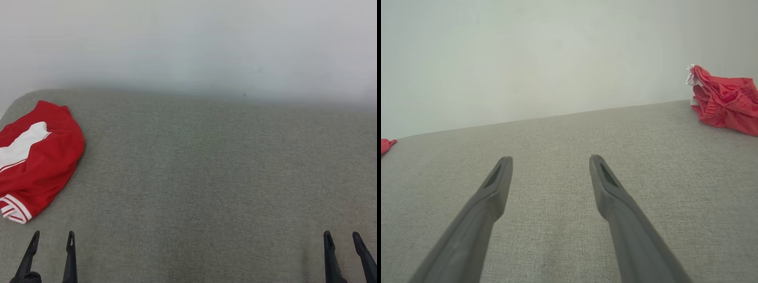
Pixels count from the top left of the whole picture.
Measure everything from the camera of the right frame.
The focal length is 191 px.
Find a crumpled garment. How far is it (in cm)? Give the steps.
Pixel: (742, 103)
Edge pixels: (740, 132), (753, 81)
Size in pixels = √((753 − 740)² + (132 − 81)²) = 53 px
Actual size ≈ 6.5 cm
Distance = focal length × actual size / size in pixels = 191 × 6.5 / 53 = 23.4 cm
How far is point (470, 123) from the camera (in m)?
0.70
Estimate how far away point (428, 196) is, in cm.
27.1
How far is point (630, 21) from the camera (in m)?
0.47
